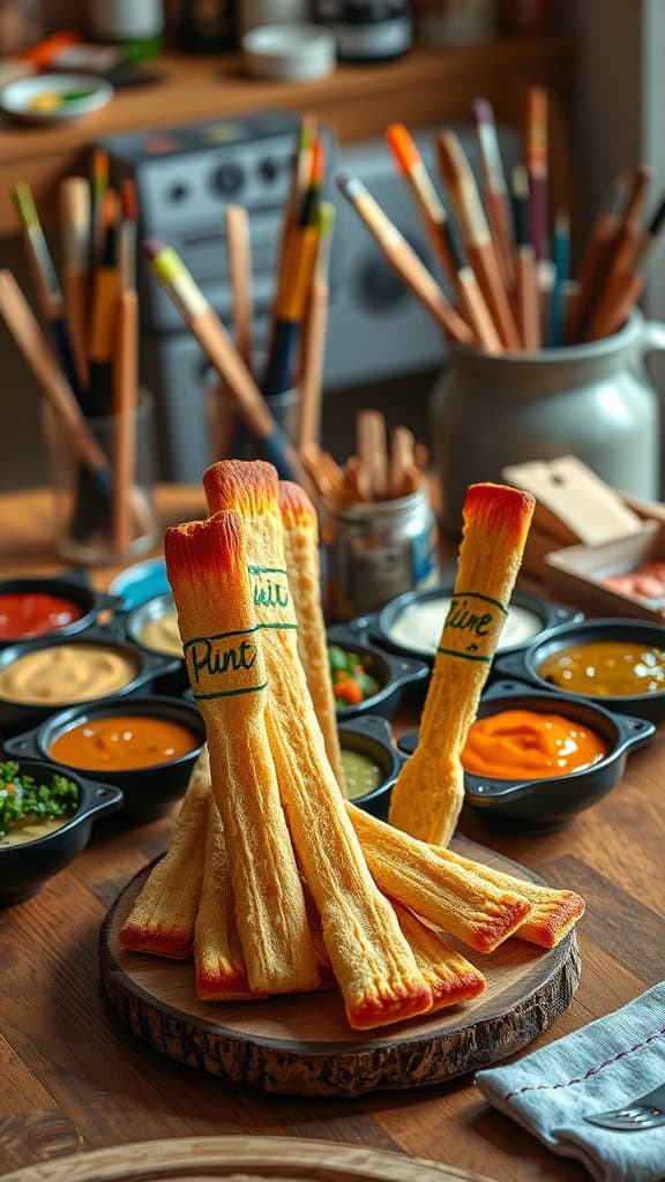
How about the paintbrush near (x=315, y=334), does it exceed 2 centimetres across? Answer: No
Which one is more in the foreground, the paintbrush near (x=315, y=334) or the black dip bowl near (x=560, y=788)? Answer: Looks like the black dip bowl.
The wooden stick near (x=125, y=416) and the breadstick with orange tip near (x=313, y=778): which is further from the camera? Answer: The wooden stick is further.
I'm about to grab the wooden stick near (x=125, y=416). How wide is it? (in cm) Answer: The wooden stick near (x=125, y=416): about 0.9 centimetres.
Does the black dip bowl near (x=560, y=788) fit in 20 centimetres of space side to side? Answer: Yes
